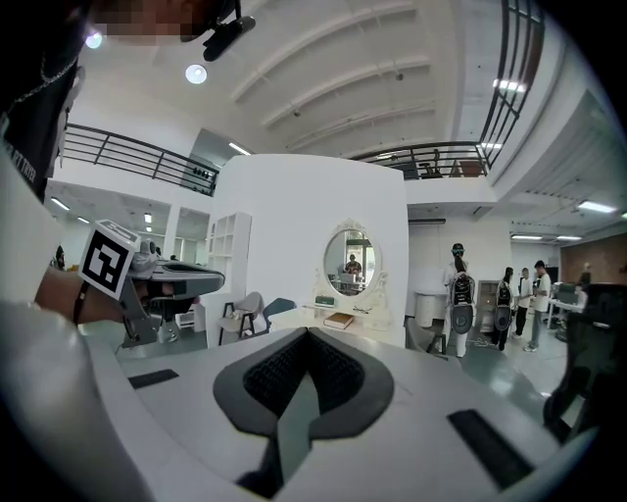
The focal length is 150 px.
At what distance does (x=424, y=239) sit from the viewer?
2903 millimetres

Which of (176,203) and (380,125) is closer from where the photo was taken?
(176,203)

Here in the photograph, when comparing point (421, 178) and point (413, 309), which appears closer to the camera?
point (421, 178)

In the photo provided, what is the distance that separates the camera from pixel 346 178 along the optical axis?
52.87 inches

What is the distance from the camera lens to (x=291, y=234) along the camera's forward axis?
1654 millimetres

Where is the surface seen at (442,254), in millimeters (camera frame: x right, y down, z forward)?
(2948, 10, 2651)

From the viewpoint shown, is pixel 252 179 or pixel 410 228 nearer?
pixel 252 179

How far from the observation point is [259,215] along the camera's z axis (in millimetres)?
2054

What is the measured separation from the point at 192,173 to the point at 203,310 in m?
3.539

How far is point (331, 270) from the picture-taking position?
1352 mm

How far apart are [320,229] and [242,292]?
144.8cm

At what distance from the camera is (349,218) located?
1.264m

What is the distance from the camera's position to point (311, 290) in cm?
144.1

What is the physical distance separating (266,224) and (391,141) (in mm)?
5592

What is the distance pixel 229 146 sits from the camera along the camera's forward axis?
3.907 meters

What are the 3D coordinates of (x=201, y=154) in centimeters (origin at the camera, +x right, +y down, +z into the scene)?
(-331.8, -305.0, 341.9)

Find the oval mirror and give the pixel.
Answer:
(352, 264)

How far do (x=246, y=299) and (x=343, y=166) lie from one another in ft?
6.608
